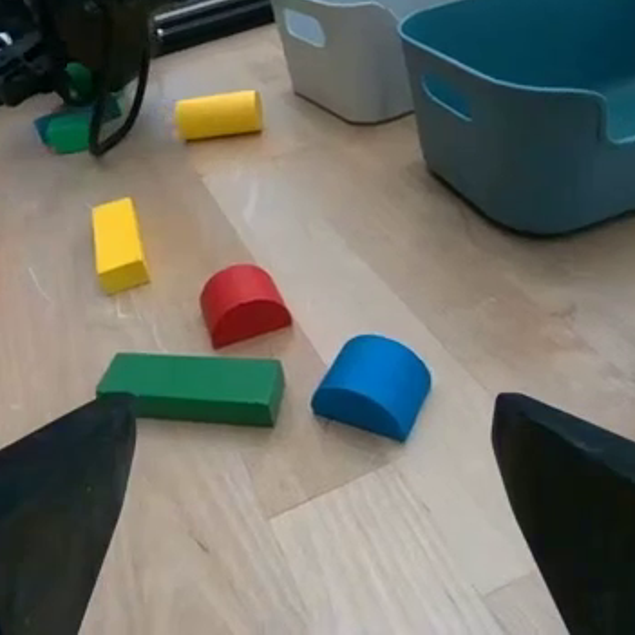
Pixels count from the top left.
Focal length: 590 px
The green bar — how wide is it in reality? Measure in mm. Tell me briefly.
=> 26 mm, roughly.
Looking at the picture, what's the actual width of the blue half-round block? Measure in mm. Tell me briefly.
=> The blue half-round block: about 36 mm.
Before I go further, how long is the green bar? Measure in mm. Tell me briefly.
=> Best guess, 76 mm.
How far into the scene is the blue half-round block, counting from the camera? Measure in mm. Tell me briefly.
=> The depth is 206 mm.
